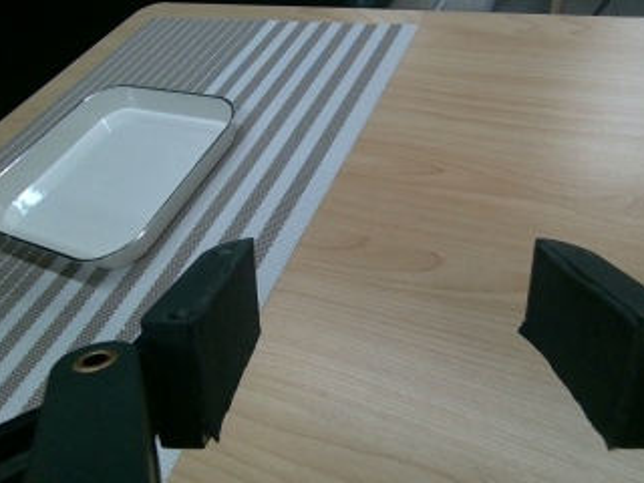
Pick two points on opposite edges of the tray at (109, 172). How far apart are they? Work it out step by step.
True size ≈ 14.8 cm
Edges: (39, 244), (190, 93)
Size in pixels = √((190 − 39)² + (244 − 93)²) = 214 px
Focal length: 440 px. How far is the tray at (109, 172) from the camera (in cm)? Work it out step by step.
Depth = focal length × true size ÷ size in pixels = 440 × 14.8 ÷ 214 = 30.4 cm
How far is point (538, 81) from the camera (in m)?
0.30
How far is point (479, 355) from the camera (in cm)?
19.3
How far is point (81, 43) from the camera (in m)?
0.53
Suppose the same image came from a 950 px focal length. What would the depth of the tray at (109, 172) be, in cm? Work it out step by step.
Depth = focal length × true size ÷ size in pixels = 950 × 14.8 ÷ 214 = 65.7 cm
